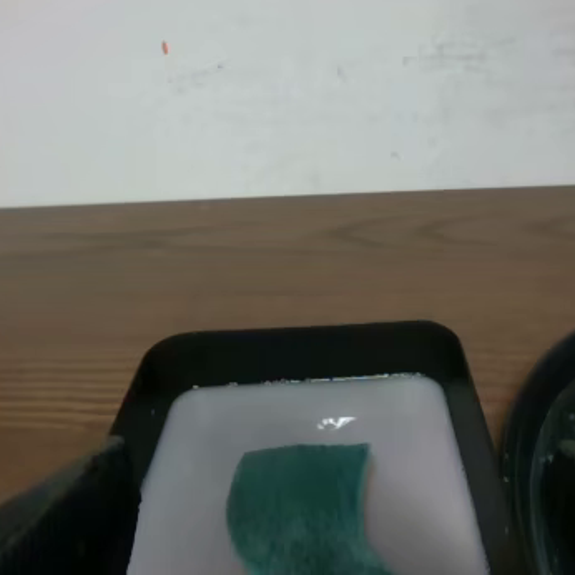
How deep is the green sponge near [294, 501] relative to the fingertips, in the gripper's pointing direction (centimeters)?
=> The green sponge near [294, 501] is 10.3 cm ahead.
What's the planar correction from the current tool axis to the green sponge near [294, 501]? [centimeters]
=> The gripper should go 2.1 cm to the left and 12.5 cm down.
